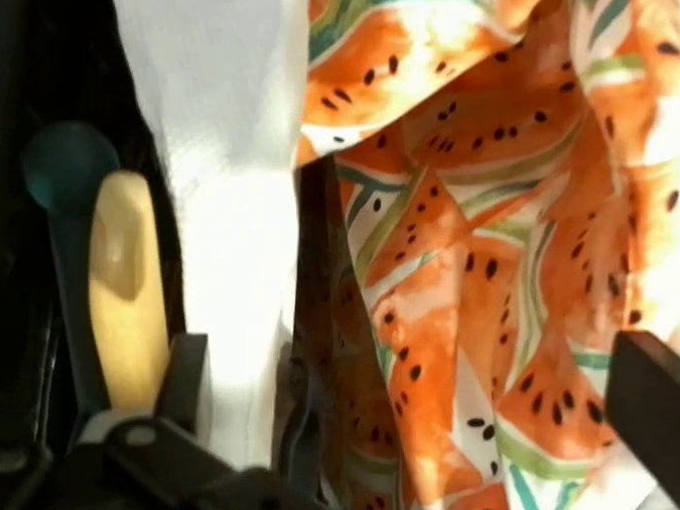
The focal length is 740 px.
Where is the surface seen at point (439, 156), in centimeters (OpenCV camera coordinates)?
(4.3, -4.3, 33.0)

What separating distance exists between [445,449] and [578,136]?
132mm

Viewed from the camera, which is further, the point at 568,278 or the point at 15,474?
the point at 568,278

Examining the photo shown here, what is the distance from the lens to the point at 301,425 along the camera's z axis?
31.9 cm

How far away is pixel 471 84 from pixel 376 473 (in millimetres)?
216

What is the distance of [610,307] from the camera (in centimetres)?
22.1

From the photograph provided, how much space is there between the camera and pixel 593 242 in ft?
0.785

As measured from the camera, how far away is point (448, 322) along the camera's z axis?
308 millimetres

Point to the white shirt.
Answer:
[224, 128]

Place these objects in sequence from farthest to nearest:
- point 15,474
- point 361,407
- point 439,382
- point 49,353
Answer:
point 361,407
point 49,353
point 439,382
point 15,474

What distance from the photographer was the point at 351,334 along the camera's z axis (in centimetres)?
45.0

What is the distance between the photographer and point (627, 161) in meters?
0.202

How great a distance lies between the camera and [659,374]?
0.479ft

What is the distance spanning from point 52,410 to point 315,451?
0.462ft

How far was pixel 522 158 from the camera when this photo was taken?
1.015 feet

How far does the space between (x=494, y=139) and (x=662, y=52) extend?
0.119m

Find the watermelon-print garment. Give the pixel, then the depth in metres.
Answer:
(486,289), 0.311 metres

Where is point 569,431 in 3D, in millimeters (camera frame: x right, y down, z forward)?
(72, 56, 240)

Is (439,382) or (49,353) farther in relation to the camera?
(49,353)
